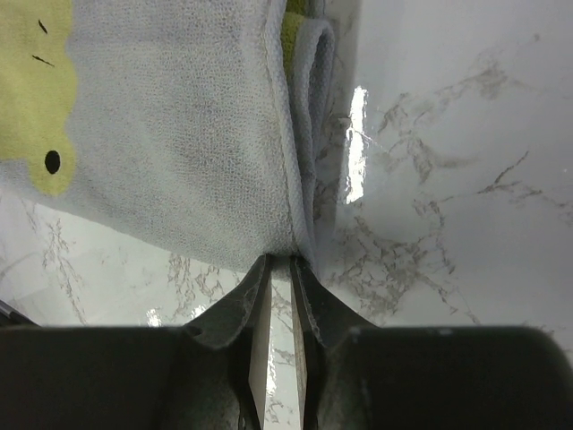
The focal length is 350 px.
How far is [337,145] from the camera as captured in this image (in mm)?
128

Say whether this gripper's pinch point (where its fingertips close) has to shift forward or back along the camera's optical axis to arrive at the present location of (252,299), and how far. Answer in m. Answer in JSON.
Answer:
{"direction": "back", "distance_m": 0.052}

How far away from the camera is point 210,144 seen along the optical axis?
139 mm

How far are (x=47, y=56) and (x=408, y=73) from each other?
0.582 ft

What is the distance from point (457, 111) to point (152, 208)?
0.456 feet

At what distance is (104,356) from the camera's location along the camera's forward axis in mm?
33

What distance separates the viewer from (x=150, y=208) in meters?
0.17

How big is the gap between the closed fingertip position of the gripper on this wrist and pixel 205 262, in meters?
0.06

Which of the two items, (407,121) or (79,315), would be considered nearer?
(407,121)

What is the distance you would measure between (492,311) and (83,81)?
0.20m

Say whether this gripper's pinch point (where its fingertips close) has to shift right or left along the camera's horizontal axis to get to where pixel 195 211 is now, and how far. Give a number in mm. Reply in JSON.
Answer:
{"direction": "left", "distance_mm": 38}

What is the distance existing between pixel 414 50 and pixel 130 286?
228 mm

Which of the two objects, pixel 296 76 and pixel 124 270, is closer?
pixel 296 76

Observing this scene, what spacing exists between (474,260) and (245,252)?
8.8cm

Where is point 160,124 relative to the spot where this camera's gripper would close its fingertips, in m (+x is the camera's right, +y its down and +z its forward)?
(-0.051, -0.060, 0.001)

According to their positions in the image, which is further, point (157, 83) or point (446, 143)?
point (157, 83)

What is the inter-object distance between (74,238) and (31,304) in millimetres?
177

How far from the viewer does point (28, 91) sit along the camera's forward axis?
201mm

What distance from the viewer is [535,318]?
0.360 ft

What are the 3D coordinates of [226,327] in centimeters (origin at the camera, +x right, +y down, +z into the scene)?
(-1.3, 2.5, 7.7)

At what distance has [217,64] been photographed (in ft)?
0.41

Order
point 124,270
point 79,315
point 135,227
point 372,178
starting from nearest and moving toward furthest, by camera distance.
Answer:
point 372,178
point 135,227
point 124,270
point 79,315

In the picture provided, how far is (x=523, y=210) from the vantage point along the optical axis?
103 millimetres

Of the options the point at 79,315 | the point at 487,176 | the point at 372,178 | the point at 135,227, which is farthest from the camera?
the point at 79,315

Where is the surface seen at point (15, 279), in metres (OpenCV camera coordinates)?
(-0.301, 0.072, 0.386)

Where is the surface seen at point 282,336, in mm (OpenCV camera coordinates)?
(-1, 61, 177)

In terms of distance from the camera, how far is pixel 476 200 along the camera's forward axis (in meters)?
0.11
